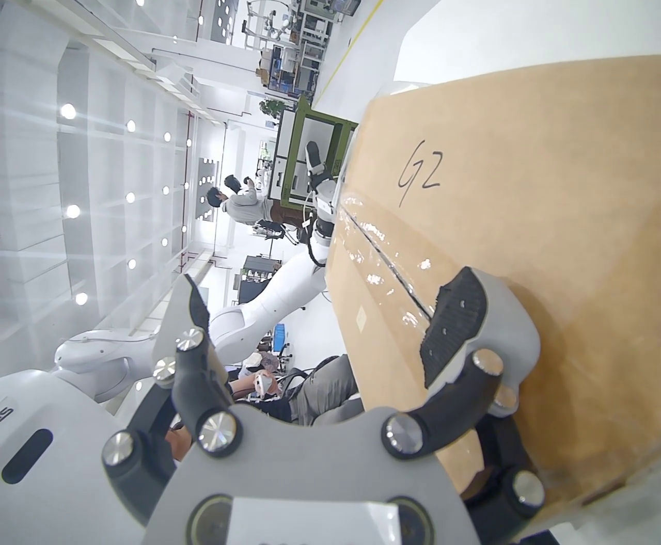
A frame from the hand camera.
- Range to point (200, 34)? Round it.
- Roughly 206 inches from the viewpoint.
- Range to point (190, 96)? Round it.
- Roughly 231 inches from the viewpoint.
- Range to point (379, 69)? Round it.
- Roughly 88 inches from the viewpoint.
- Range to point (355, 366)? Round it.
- Roughly 9 inches from the viewpoint.
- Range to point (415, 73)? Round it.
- Roughly 19 inches from the viewpoint.
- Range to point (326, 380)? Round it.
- Roughly 38 inches from the viewpoint.
